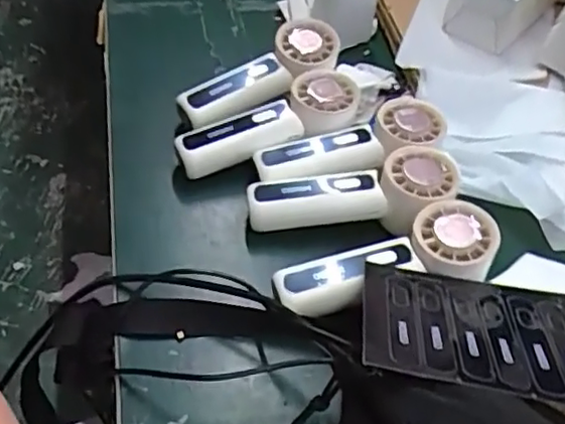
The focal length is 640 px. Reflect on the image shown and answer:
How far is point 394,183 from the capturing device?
0.474 m

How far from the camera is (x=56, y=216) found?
1.345 metres

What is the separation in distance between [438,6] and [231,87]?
273 mm

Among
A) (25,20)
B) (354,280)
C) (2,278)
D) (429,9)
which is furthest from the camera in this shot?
(25,20)

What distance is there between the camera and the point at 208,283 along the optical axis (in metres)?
0.420

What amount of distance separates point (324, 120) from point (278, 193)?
83mm

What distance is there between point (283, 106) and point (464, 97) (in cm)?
19.7

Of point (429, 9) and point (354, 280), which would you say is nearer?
point (354, 280)

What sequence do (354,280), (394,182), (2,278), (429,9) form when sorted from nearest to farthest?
(354,280) → (394,182) → (429,9) → (2,278)

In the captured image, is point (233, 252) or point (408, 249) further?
point (233, 252)

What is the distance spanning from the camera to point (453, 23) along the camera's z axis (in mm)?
667

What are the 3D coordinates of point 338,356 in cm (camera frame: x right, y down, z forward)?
(3.2, 8.3, 36.8)

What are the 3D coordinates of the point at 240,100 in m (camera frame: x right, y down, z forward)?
(-0.036, -0.094, 0.538)

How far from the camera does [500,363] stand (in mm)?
352

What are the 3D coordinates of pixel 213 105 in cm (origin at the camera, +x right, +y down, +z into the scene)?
(-5.9, -9.0, 53.9)

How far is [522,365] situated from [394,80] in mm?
353

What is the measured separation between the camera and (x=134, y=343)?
1.384 ft

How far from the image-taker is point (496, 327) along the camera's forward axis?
1.248 ft

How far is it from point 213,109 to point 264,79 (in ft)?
0.191

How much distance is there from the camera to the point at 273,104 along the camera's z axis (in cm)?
52.5

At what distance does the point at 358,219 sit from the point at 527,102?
0.236 m

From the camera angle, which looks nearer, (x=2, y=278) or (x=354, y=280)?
(x=354, y=280)

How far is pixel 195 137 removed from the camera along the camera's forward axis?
51.2cm
